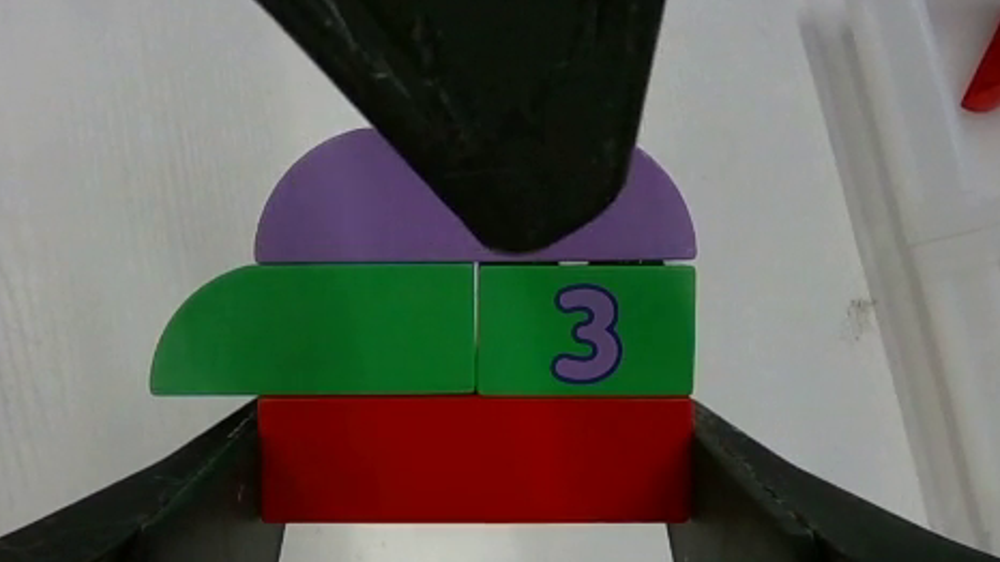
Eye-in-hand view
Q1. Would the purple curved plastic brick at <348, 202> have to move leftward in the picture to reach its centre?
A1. no

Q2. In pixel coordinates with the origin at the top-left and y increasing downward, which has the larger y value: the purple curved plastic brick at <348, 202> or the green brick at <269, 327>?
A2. the green brick

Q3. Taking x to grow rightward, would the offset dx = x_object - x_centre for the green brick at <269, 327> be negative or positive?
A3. negative

